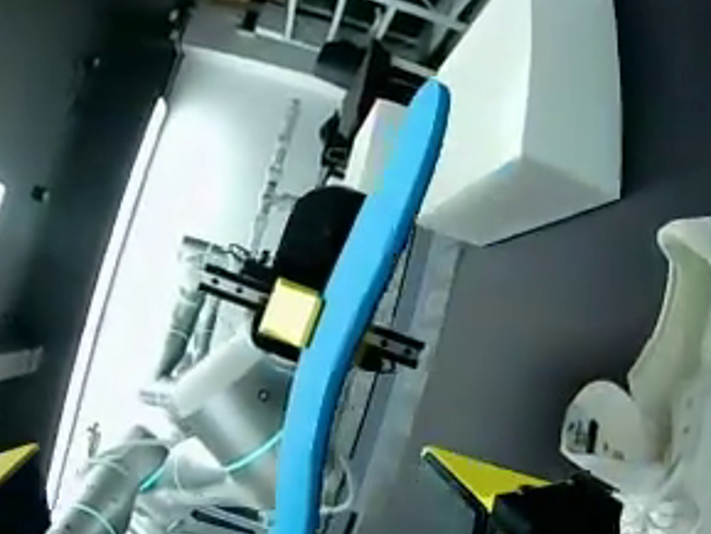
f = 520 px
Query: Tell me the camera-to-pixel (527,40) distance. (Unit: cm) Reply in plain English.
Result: 52.8 centimetres.
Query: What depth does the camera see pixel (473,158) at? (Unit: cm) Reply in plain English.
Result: Around 63.0 centimetres.
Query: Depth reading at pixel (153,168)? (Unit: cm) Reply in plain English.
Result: Roughly 478.1 centimetres from the viewpoint.
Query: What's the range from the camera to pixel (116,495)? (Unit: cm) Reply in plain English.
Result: About 60.5 centimetres from the camera.
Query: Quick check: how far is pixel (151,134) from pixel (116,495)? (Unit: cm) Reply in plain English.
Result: About 471.9 centimetres.
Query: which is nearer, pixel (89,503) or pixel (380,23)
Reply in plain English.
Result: The nearer one is pixel (89,503).
